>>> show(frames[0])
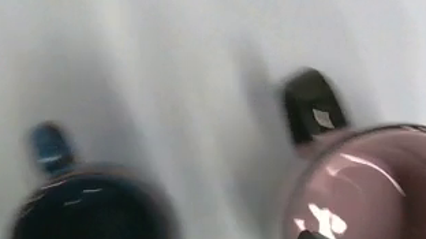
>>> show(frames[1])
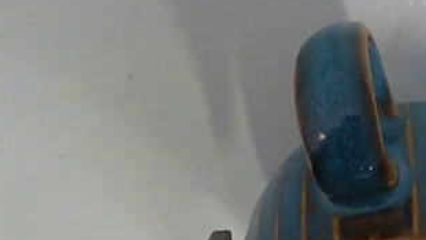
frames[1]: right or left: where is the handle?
right

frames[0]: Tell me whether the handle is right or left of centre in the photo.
left

